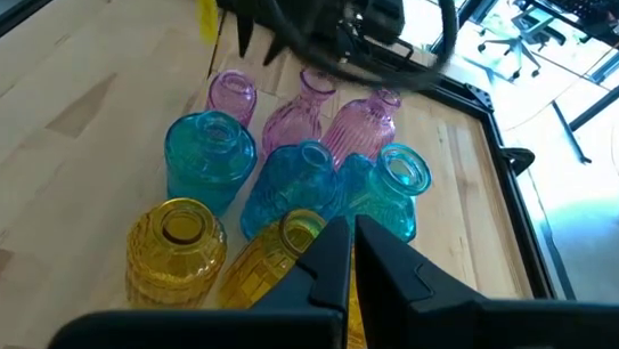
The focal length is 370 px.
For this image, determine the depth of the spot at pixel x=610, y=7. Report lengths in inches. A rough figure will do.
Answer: Estimated at 78 inches.
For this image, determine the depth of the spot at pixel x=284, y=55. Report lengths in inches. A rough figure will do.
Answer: Estimated at 24 inches.
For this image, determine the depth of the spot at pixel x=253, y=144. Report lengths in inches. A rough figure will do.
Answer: Estimated at 12 inches.
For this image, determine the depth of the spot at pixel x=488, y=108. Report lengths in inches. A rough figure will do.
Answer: Estimated at 29 inches.
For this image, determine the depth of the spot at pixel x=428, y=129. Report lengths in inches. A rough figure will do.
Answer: Estimated at 25 inches.
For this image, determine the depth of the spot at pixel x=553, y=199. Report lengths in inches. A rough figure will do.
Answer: Estimated at 92 inches.
